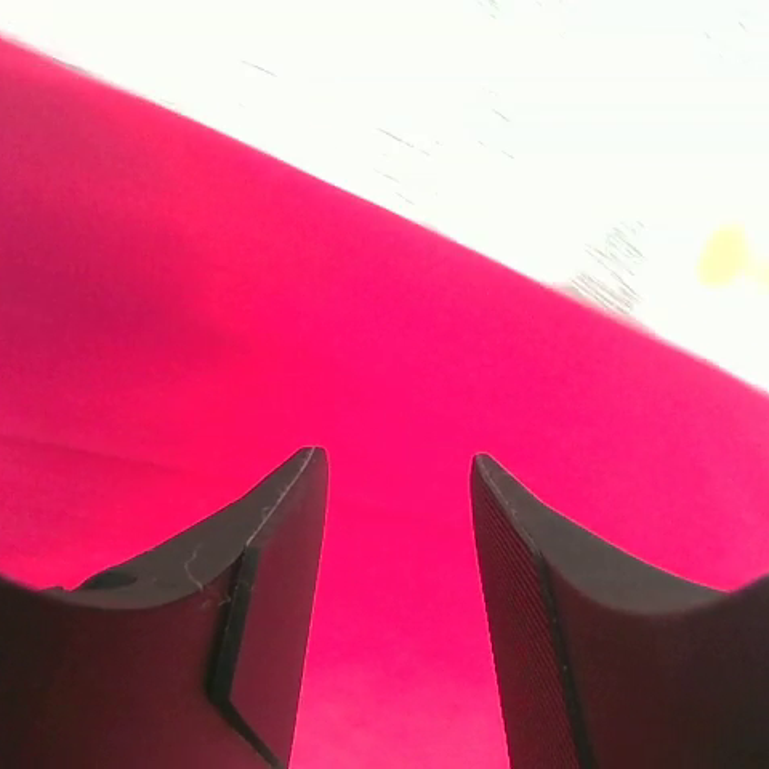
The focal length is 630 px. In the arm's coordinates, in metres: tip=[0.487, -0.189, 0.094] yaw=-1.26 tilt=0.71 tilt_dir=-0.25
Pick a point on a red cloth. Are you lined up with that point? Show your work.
Red cloth: pixel (146, 311)
Going straight down, the gripper lands at: (308, 387)
Offset right in the picture ≈ -0.049 m
Offset up in the picture ≈ 0.028 m
Picture right, in the arm's axes = (cos(yaw), sin(yaw)) = (cos(-1.26), sin(-1.26)) = (0.306, -0.952)
Picture up, in the arm's axes = (-sin(yaw), cos(yaw)) = (0.952, 0.306)
Move = offset right · picture right + offset up · picture up = -0.049 · (0.306, -0.952) + 0.028 · (0.952, 0.306) = (0.012, 0.055) m
Goal = tip + move = (0.487, -0.189) + (0.012, 0.055) = (0.499, -0.134) m
Distance to move = √(0.012² + 0.055²) = 0.056 m
Lined up (within 0.02 m)? 0.056 ≥ 0.02, so no
